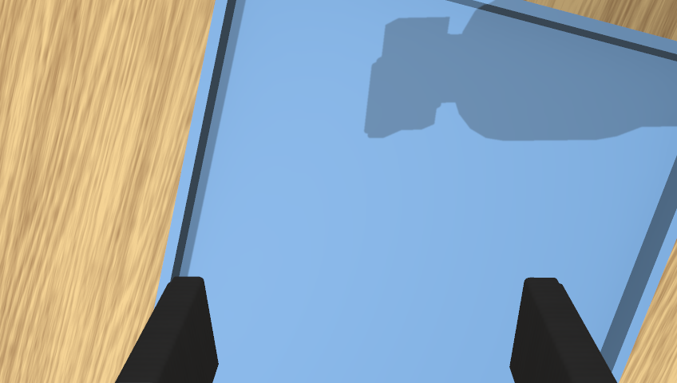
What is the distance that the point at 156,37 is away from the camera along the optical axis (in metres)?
0.19

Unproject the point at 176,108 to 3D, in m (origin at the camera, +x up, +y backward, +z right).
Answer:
(0.031, -0.197, -0.061)

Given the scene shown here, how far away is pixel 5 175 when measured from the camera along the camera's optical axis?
0.20 meters

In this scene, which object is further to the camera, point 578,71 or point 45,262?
point 45,262

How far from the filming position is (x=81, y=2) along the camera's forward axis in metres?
0.19

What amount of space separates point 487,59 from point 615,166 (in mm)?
62

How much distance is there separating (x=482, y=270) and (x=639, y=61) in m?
0.09

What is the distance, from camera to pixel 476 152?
0.19 metres

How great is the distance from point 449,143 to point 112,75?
5.05 inches

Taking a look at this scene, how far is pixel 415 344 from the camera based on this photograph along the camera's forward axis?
0.683ft

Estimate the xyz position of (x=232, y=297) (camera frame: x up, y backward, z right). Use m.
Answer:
(-0.042, -0.207, -0.042)

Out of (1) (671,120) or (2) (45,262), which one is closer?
(1) (671,120)

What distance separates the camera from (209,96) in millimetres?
183

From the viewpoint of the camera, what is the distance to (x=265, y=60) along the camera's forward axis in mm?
189

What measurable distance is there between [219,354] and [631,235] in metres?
0.17

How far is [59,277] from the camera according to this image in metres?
0.21
